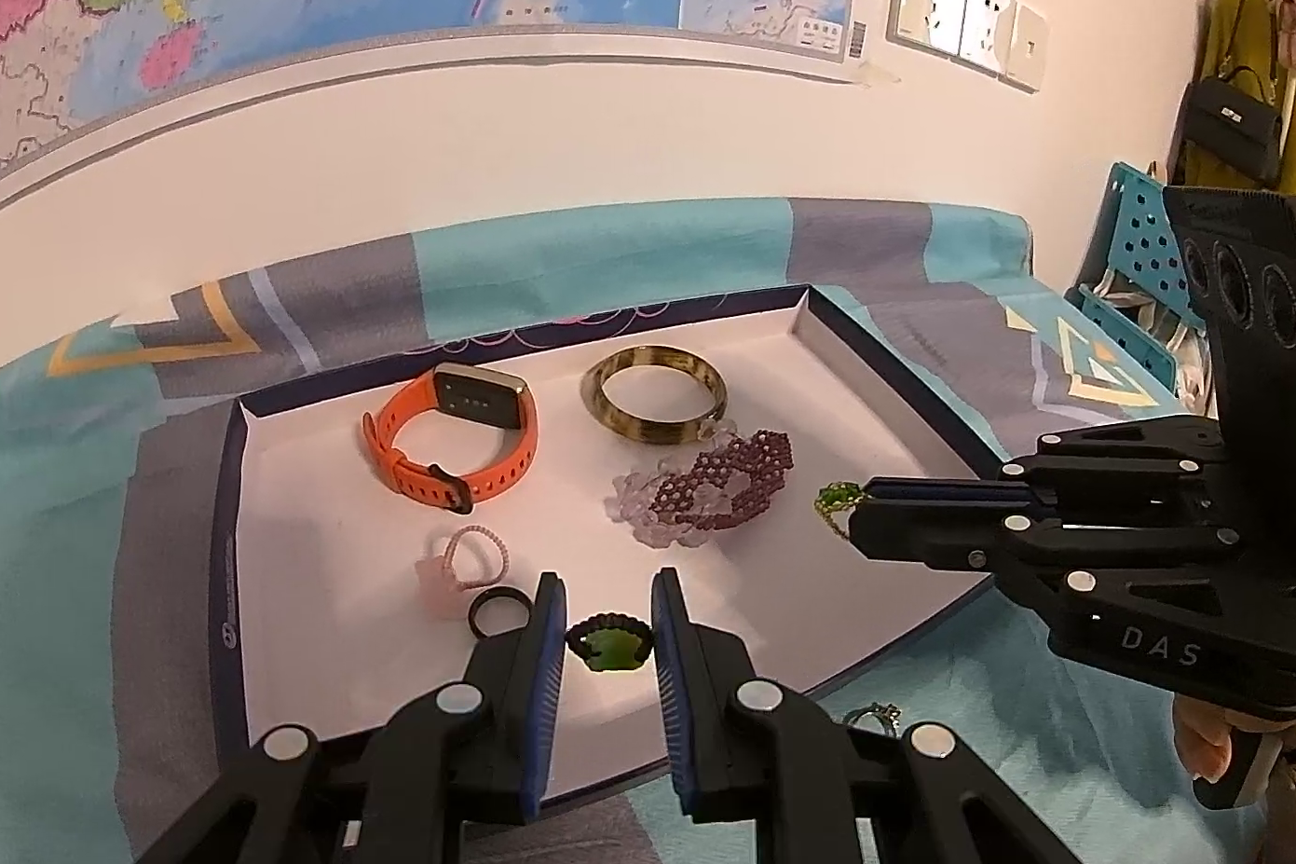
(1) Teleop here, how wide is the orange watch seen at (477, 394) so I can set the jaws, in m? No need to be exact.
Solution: 0.07 m wide.
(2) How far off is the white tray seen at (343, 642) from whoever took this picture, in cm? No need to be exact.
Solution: 17 cm from the camera.
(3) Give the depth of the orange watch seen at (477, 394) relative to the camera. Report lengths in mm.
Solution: Maybe 236 mm.
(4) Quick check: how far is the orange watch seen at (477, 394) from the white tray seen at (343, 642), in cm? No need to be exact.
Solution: approx 11 cm
